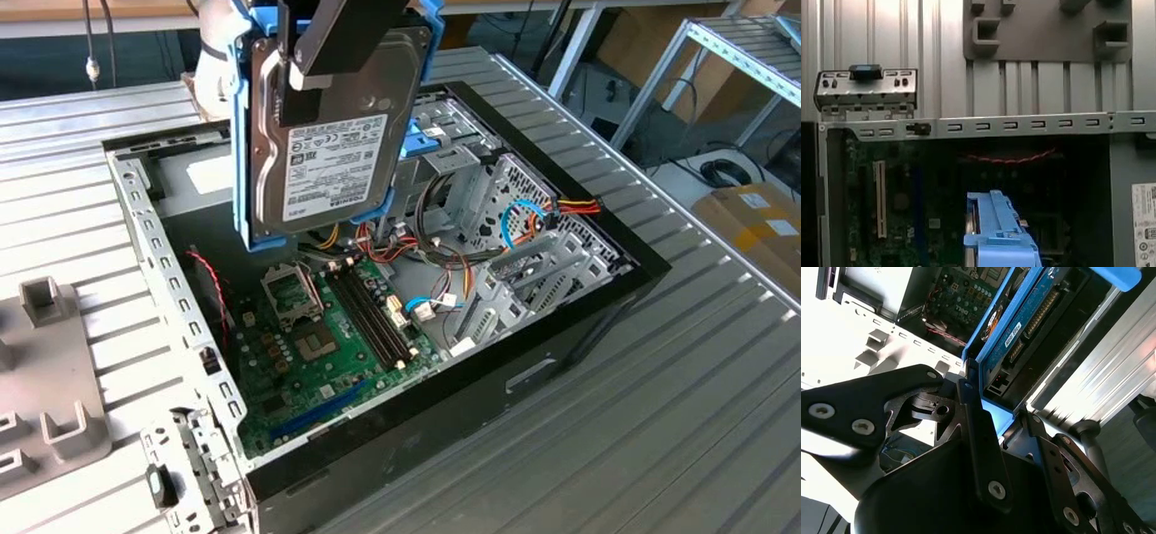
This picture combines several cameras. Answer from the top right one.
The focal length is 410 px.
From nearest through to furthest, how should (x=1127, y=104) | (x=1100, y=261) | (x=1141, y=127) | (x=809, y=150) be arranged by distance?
(x=809, y=150)
(x=1141, y=127)
(x=1100, y=261)
(x=1127, y=104)

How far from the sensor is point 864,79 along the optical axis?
1.174ft

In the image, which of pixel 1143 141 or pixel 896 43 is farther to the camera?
pixel 896 43

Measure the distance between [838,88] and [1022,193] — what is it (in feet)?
0.787

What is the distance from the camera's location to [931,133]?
319 mm

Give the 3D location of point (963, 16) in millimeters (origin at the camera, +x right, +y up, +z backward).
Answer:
(-18, 141, -492)

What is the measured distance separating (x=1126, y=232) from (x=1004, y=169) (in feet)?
0.535

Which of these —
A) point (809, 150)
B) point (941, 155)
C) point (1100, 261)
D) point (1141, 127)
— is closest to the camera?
point (809, 150)

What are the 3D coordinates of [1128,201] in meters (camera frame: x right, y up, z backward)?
(0.126, -0.057, -0.348)

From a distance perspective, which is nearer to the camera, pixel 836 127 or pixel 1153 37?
pixel 836 127

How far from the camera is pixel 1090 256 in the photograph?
0.402 m

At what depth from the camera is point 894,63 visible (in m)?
0.487

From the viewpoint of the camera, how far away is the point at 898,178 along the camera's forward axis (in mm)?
467

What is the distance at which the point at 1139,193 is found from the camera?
348 millimetres

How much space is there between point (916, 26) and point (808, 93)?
15.2 cm

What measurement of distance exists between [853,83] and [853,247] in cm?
20.7

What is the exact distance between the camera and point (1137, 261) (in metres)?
0.348

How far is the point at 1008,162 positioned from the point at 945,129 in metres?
0.138

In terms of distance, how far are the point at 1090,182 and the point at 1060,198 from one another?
0.285 feet

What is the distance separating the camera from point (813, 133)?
0.312 metres

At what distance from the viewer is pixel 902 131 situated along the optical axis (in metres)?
0.317

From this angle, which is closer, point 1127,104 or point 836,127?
point 836,127

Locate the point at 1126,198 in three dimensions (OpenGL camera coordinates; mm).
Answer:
(124, -54, -347)
